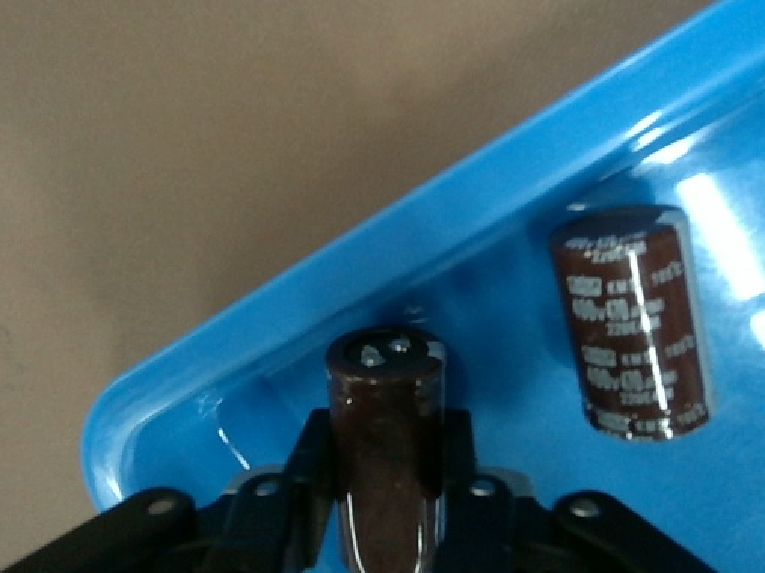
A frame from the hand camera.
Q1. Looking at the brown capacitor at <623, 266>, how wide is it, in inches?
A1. 1.0 inches

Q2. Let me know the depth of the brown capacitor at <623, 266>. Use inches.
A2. 4.6 inches

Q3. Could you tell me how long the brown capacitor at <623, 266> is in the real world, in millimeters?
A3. 52 millimeters

